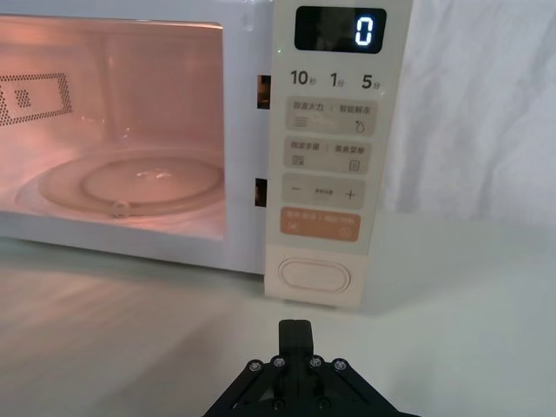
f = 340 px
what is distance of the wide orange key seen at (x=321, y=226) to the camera 25.6 cm
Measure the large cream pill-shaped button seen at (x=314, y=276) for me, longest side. 5.8 cm
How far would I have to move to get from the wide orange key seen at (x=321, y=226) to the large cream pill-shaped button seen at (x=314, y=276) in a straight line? 4.6 cm
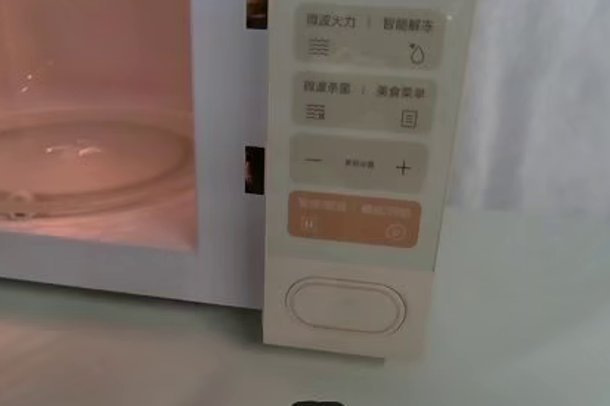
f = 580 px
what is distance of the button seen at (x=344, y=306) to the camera 27.9 cm
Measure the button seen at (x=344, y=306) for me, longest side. 5.8 cm
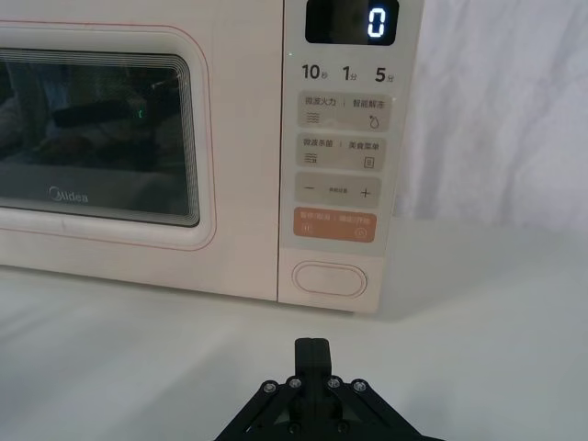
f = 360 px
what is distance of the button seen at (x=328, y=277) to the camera 27.9 cm
